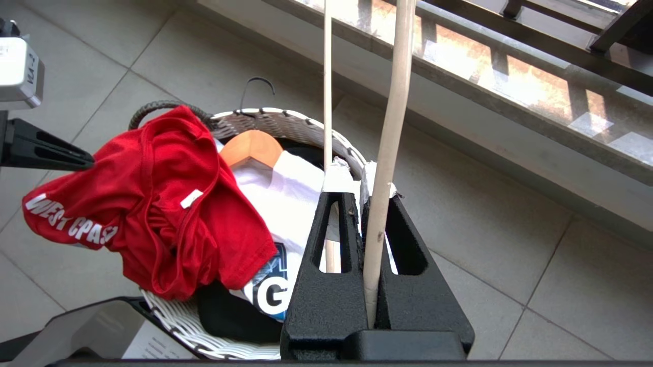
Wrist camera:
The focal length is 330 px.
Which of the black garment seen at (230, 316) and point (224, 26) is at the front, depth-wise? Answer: The black garment seen at (230, 316).
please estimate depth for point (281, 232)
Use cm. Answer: About 42.7 centimeters from the camera.
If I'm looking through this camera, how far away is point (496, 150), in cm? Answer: Looks like 67.4 centimeters.
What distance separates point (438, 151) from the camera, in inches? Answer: 30.7 inches, roughly.
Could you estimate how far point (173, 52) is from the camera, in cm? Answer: I'd say 95.3 centimeters.
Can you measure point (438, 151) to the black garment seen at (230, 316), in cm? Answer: It comes to 57.5 centimeters.
